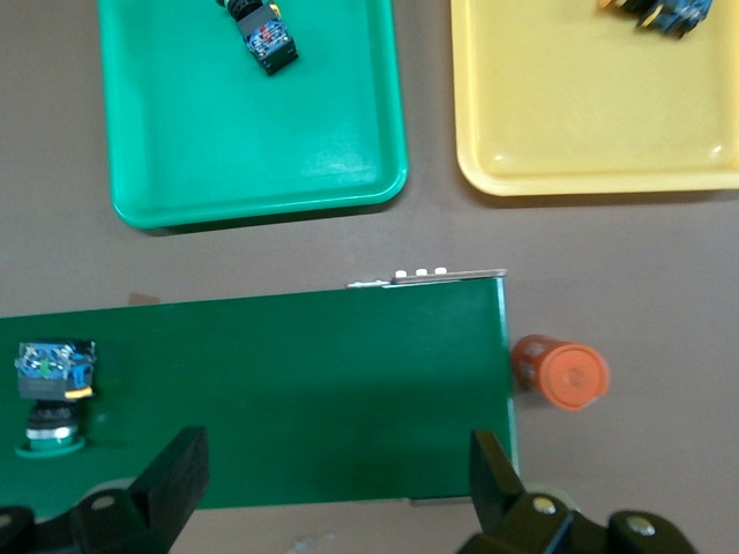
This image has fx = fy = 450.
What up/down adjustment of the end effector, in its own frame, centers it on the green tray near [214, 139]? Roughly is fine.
In the tool frame, the vertical correction needed to align with the green tray near [214, 139] is 6 in up.
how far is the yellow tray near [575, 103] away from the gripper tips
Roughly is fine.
14 in away.
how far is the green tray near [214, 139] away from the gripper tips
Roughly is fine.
13 in away.
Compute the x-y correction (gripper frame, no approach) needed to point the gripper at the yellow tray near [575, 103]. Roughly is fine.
It's 7 in to the right and 7 in up.
